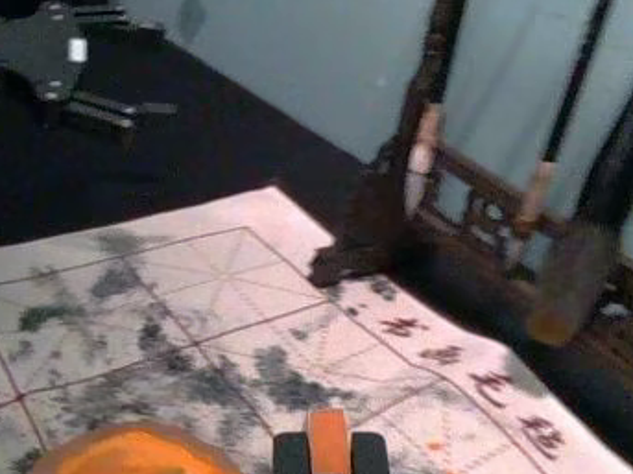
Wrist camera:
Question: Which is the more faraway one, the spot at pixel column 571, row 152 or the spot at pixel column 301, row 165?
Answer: The spot at pixel column 301, row 165.

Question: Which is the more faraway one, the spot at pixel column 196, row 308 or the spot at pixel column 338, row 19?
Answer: The spot at pixel column 338, row 19.

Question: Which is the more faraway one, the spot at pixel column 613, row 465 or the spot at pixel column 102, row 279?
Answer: The spot at pixel column 102, row 279.

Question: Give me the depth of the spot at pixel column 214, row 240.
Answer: ~50.8 cm.

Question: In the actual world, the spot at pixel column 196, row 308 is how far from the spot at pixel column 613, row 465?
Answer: ~24.3 cm.

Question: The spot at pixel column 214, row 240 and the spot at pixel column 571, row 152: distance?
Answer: ~25.2 cm.

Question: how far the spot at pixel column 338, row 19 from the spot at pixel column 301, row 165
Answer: ~14.1 cm.

